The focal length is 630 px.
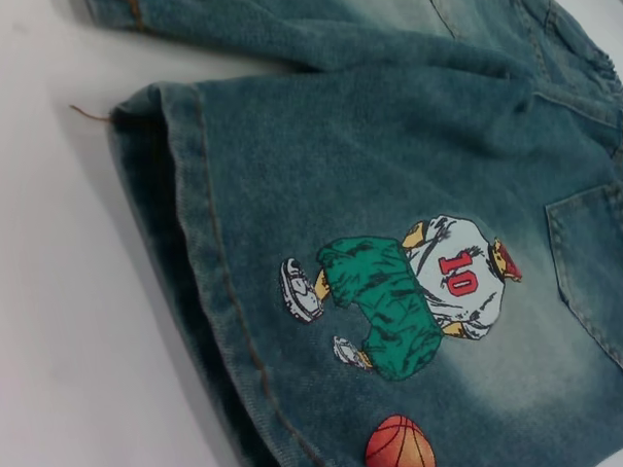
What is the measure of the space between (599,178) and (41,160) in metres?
0.376

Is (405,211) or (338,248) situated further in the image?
(405,211)

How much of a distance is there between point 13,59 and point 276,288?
0.110m

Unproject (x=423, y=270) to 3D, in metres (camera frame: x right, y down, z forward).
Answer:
(0.050, 0.016, 0.279)

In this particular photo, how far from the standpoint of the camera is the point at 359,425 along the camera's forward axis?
213 millimetres

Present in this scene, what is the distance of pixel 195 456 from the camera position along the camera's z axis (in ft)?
0.577

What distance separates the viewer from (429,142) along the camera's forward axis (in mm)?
321

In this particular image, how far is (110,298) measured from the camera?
0.179m

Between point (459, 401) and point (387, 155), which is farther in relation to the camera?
point (387, 155)

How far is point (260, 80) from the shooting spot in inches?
9.49

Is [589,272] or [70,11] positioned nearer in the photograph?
[70,11]

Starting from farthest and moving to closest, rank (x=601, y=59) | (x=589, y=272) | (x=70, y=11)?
(x=601, y=59), (x=589, y=272), (x=70, y=11)

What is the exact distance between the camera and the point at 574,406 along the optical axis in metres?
0.303

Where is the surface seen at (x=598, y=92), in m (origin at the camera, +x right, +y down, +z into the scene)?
(0.236, -0.117, 0.524)

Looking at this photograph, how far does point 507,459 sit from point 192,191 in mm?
164

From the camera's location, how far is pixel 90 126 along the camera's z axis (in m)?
0.200

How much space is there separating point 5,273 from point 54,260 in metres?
0.013

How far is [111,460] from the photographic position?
16.1 centimetres

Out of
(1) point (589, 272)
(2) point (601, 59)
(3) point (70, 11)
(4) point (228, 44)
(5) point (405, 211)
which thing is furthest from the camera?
(2) point (601, 59)

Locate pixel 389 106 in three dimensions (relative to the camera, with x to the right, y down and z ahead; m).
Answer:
(0.037, -0.060, 0.295)

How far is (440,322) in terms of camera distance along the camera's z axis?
0.887ft

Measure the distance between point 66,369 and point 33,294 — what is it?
2.2 cm

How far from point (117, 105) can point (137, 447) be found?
10.7cm
